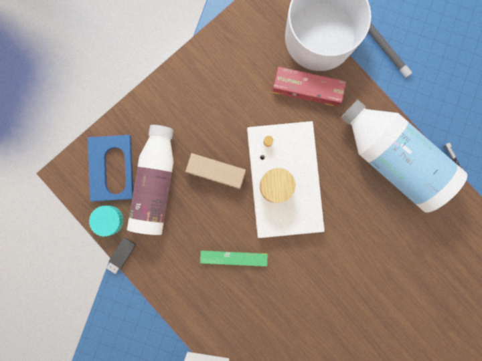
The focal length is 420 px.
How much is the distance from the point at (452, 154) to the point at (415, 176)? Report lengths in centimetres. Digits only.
9.7
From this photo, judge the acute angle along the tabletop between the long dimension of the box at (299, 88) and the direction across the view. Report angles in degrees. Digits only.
12
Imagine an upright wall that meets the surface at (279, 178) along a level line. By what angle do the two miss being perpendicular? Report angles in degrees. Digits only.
0
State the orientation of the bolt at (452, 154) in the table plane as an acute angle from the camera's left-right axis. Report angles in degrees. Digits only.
62
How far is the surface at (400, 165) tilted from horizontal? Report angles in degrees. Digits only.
36
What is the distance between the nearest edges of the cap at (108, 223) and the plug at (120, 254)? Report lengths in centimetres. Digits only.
1.2
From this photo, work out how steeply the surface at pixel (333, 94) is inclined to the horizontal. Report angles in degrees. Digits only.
0
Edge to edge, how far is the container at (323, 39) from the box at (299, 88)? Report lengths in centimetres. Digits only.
1.2
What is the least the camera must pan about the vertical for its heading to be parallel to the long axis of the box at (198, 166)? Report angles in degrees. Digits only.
74
